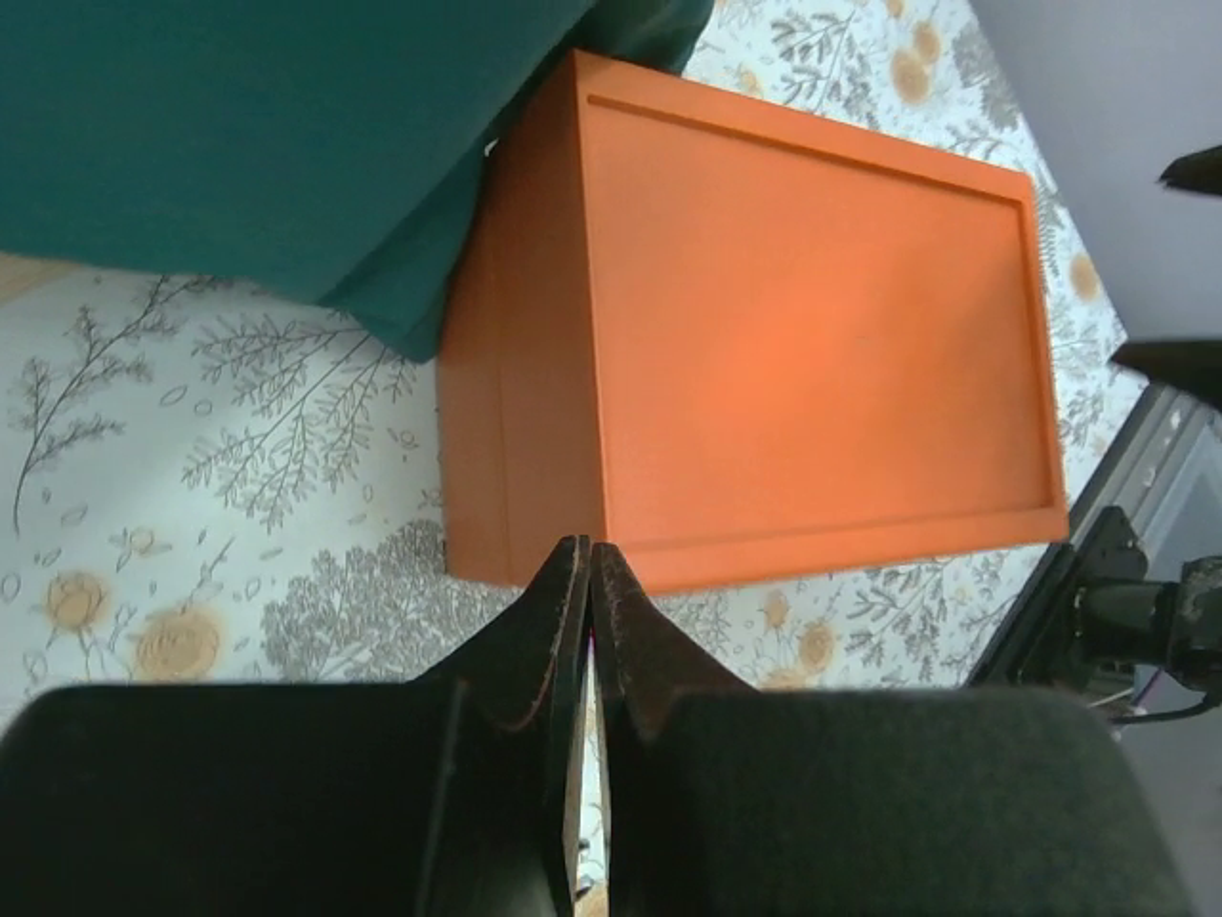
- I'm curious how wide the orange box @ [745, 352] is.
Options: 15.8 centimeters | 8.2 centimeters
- 15.8 centimeters
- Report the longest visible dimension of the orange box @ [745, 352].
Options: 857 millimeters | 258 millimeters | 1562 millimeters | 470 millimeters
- 258 millimeters
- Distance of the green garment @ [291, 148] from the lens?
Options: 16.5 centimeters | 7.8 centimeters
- 16.5 centimeters
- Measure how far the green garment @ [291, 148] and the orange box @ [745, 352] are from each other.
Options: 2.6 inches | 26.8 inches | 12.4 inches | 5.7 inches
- 5.7 inches
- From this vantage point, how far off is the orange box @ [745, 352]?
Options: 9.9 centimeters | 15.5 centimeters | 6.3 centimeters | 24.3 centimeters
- 24.3 centimeters
